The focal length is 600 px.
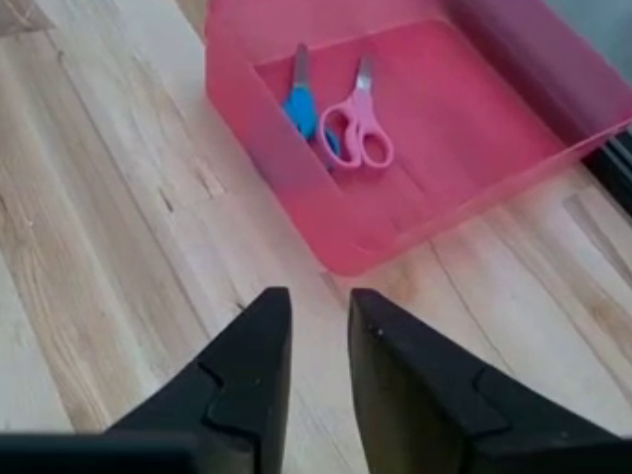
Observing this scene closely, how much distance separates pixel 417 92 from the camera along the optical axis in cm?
46.5

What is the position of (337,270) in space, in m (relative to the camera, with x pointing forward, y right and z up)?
(0.360, 0.012, -0.019)

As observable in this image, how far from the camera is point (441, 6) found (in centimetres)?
50.8

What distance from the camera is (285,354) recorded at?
0.268 feet

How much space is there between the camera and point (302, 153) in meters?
0.325

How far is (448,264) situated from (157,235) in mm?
184

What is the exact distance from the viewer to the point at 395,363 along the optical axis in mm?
81

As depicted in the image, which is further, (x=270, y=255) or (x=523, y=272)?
(x=523, y=272)

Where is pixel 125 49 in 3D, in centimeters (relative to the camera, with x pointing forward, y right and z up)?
(40.1, -13.1, 12.9)

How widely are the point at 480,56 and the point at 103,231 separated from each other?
344mm

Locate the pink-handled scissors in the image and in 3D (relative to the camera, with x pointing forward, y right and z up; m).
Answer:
[367, 134], at (0.414, 0.034, 0.070)

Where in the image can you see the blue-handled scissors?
(300, 110)

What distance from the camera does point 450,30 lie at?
51.4 centimetres

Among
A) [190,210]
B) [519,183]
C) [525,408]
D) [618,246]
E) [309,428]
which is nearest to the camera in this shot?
[525,408]

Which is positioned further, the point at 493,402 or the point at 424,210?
the point at 424,210

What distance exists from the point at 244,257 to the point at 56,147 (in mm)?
130

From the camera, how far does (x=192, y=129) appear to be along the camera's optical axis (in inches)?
15.15

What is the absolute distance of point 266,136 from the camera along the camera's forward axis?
0.353 m

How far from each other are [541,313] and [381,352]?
341 millimetres
